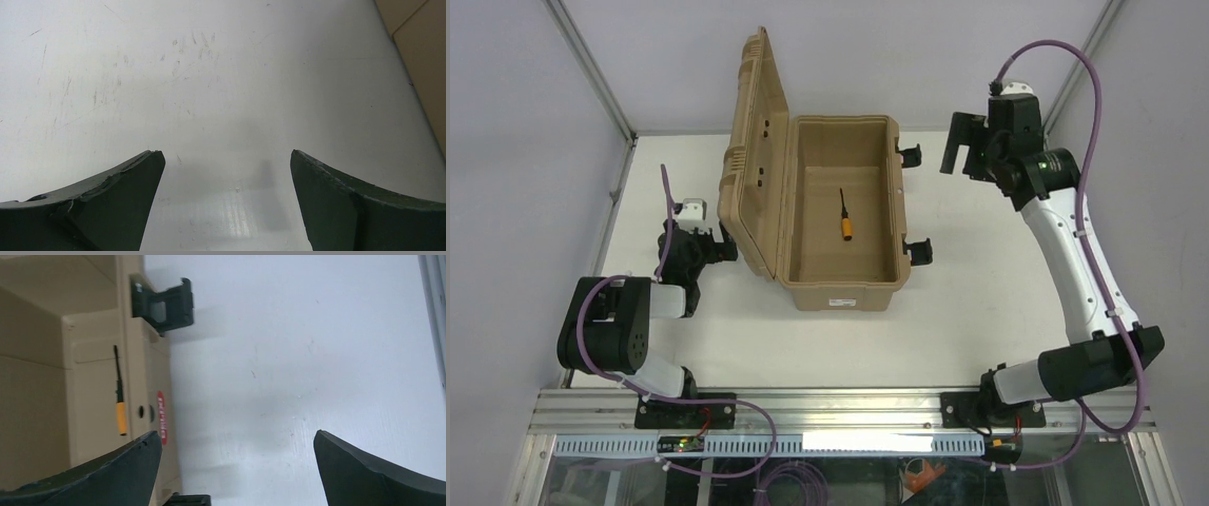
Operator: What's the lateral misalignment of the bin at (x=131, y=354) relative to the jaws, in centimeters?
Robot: 11.7 cm left
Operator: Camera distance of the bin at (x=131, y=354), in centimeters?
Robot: 28.4 cm
